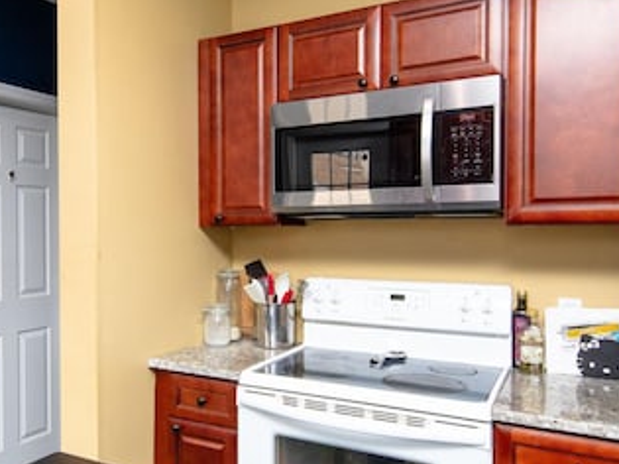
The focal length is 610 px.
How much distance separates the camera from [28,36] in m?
2.88

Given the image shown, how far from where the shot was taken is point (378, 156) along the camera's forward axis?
2.13 meters

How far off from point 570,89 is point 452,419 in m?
1.03

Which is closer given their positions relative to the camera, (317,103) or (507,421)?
(507,421)

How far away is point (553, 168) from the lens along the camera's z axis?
1.99 meters

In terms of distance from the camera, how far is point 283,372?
79.9 inches

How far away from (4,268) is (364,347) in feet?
5.77

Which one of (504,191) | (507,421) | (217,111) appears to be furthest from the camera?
(217,111)

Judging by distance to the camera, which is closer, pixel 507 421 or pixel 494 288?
pixel 507 421

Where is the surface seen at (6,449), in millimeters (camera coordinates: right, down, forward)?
(-1495, 1082, 2768)

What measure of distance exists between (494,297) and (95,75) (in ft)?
5.02

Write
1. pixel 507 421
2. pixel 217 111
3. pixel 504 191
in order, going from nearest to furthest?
pixel 507 421
pixel 504 191
pixel 217 111

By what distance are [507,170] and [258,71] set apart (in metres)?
0.95

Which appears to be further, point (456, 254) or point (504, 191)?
point (456, 254)

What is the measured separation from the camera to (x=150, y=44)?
2137 millimetres

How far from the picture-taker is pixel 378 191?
2114mm

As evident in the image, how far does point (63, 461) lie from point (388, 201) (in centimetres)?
133

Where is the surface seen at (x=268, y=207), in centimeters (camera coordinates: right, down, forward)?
(-17, -9, 231)

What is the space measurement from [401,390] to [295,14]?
64.2 inches

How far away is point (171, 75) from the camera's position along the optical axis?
2.26 m

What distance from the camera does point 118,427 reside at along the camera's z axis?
1.95m

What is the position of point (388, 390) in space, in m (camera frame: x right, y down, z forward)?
(0.22, 0.47, 1.87)

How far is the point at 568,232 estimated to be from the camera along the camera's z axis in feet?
7.41
